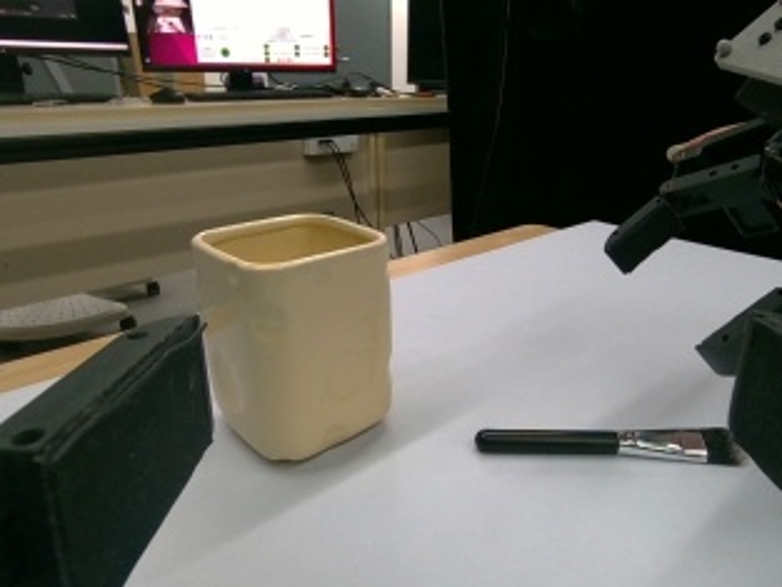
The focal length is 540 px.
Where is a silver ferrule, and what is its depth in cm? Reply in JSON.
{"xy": [673, 443], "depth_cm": 28.6}
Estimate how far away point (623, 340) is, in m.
0.41
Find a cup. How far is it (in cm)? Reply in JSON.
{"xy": [293, 286], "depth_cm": 23.8}
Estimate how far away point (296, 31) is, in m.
1.79
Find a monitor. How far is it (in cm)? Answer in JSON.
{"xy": [238, 38], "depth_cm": 171.4}
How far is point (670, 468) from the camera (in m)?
0.28
